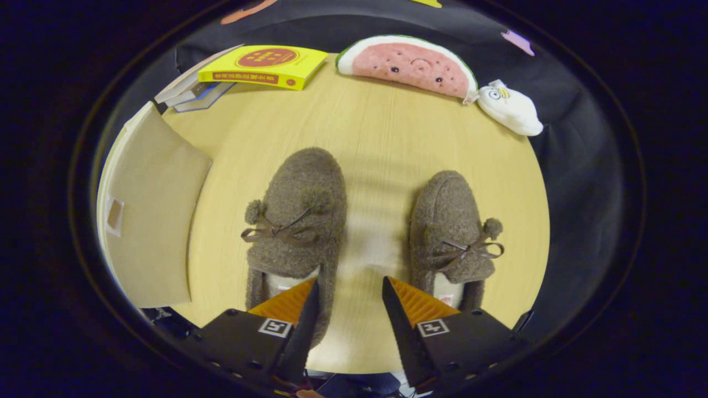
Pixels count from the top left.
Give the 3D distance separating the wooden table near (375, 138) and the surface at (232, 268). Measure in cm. Approximately 28.1 cm.
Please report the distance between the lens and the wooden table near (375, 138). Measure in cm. Approximately 24.4 cm.
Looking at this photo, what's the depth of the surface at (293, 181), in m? Approximately 0.158 m.
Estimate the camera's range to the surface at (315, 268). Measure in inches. Approximately 5.1 in.
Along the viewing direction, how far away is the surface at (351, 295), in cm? Approximately 17.6 cm.
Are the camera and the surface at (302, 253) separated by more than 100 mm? Yes.
